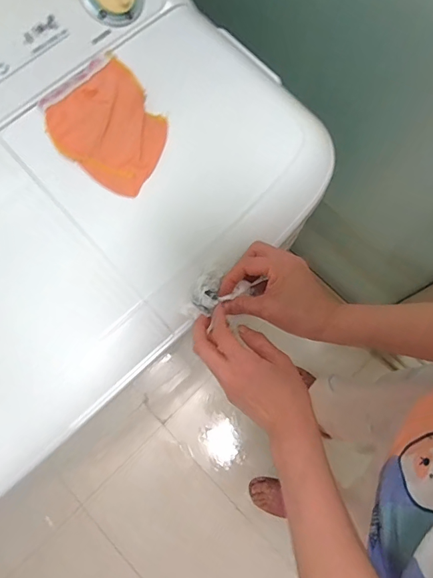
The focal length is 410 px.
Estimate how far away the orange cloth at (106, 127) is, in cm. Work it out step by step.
Edge pixels: (60, 98), (136, 196)
Physical size ~ 13.9 cm
Size in the image = sqrt((136 - 60)**2 + (196 - 98)**2) = 124 px
Distance = focal length * physical size / size in the image = 410 * 13.9 / 124 = 46.0 cm
